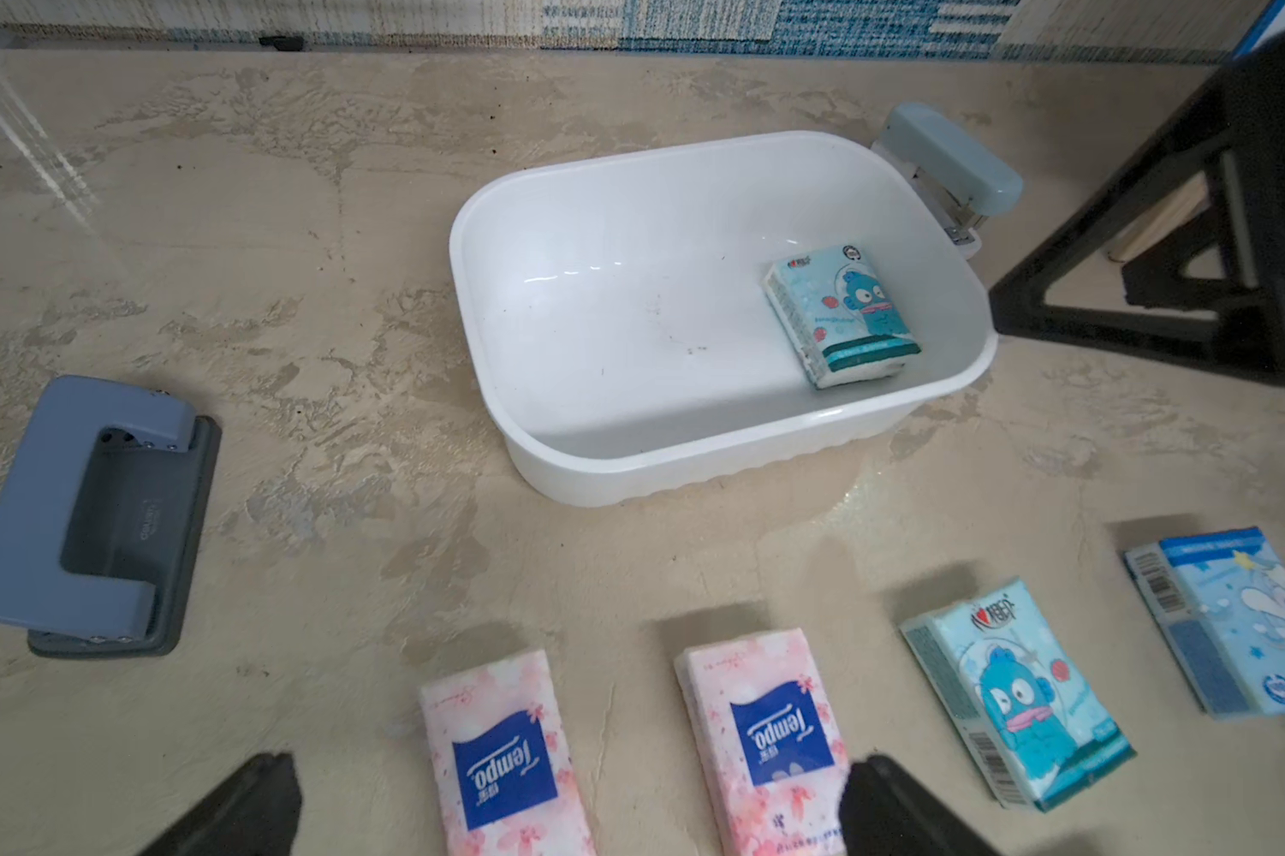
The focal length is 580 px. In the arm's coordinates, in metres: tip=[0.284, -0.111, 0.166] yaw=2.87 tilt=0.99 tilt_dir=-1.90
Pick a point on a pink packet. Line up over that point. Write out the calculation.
Pink packet: at (518, 829)
Where the gripper would land: (546, 795)
Error right in the image ≈ -0.009 m
Error up in the image ≈ -0.009 m
Image right, in the arm's axes = (cos(yaw), sin(yaw)) = (cos(2.87), sin(2.87)) = (-0.963, 0.268)
Image up, in the arm's axes = (-sin(yaw), cos(yaw)) = (-0.268, -0.963)
Move = error right * image right + error up * image up = -0.009 * (-0.963, 0.268) + (-0.009) * (-0.268, -0.963) = (0.011, 0.006) m
New position = tip + move = (0.284, -0.111) + (0.011, 0.006) = (0.295, -0.105) m
Length of the move = sqrt(0.011^2 + 0.006^2) = 0.013 m
Lined up already (within 0.02 m)? 0.013 < 0.02, so yes
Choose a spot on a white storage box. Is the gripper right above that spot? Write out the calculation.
White storage box: at (638, 366)
Where the gripper would land: (546, 795)
Error right in the image ≈ 0.046 m
Error up in the image ≈ 0.192 m
Image right, in the arm's axes = (cos(yaw), sin(yaw)) = (cos(2.87), sin(2.87)) = (-0.963, 0.268)
Image up, in the arm's axes = (-sin(yaw), cos(yaw)) = (-0.268, -0.963)
Move = error right * image right + error up * image up = 0.046 * (-0.963, 0.268) + 0.192 * (-0.268, -0.963) = (-0.096, -0.173) m
New position = tip + move = (0.284, -0.111) + (-0.096, -0.173) = (0.188, -0.284) m
Length of the move = sqrt((-0.096)^2 + (-0.173)^2) = 0.198 m
Lined up (within 0.02 m)? 0.198 >= 0.02, so no
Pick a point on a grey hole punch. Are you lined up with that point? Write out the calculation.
Grey hole punch: at (135, 441)
Where the gripper would land: (546, 795)
Error right in the image ≈ -0.185 m
Error up in the image ≈ 0.129 m
Image right, in the arm's axes = (cos(yaw), sin(yaw)) = (cos(2.87), sin(2.87)) = (-0.963, 0.268)
Image up, in the arm's axes = (-sin(yaw), cos(yaw)) = (-0.268, -0.963)
Move = error right * image right + error up * image up = -0.185 * (-0.963, 0.268) + 0.129 * (-0.268, -0.963) = (0.144, -0.174) m
New position = tip + move = (0.284, -0.111) + (0.144, -0.174) = (0.428, -0.285) m
Length of the move = sqrt(0.144^2 + (-0.174)^2) = 0.226 m
Lined up (within 0.02 m)? 0.226 >= 0.02, so no
